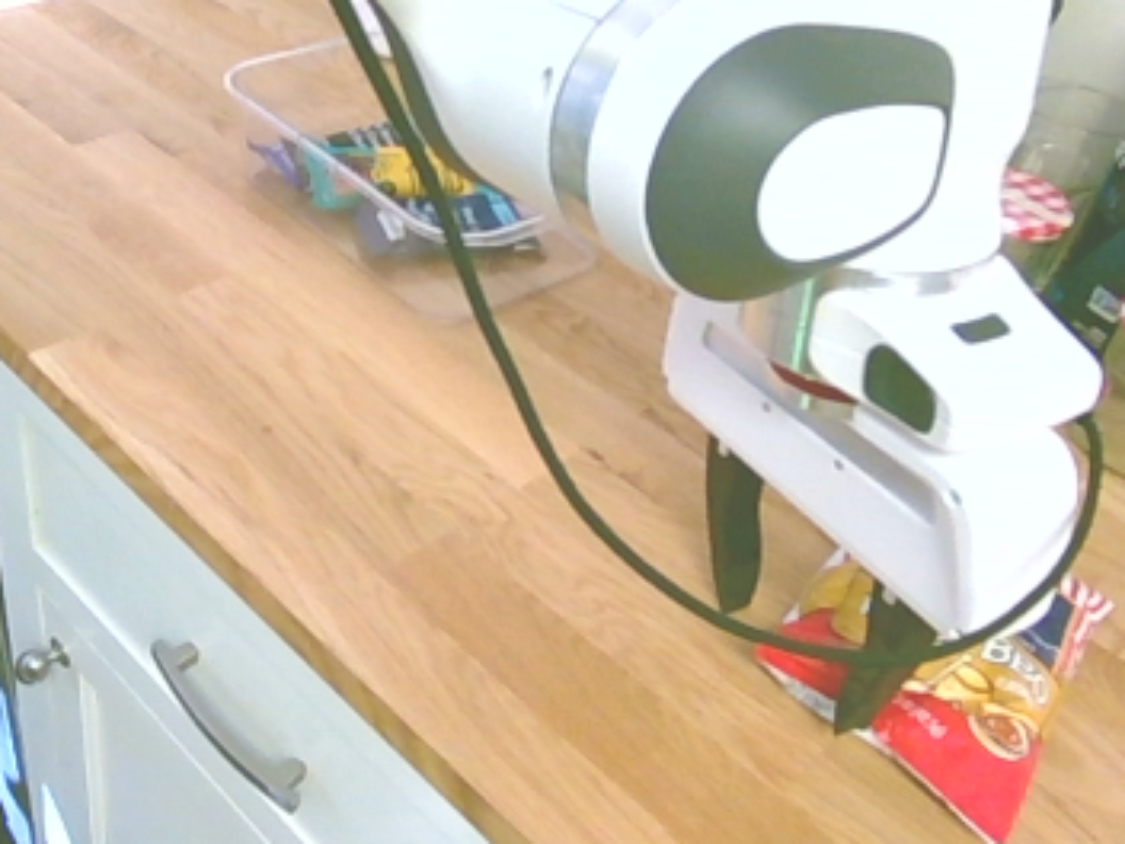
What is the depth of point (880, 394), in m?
0.420
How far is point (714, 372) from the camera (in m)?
0.541
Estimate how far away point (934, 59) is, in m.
0.356
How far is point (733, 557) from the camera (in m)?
0.576
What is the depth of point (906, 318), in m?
0.418
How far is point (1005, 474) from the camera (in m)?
0.405
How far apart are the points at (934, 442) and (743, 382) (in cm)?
12.3
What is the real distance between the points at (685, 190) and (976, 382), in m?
0.132
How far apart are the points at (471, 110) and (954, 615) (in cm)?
24.1
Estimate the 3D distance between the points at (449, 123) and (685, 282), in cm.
11.3
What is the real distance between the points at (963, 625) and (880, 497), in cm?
5.3
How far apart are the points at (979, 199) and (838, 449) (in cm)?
10.9
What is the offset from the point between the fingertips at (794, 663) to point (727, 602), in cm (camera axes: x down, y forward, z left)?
-2.3, 2.6, 2.3
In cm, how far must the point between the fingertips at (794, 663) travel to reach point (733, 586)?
4.4
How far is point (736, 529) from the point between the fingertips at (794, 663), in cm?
6.6
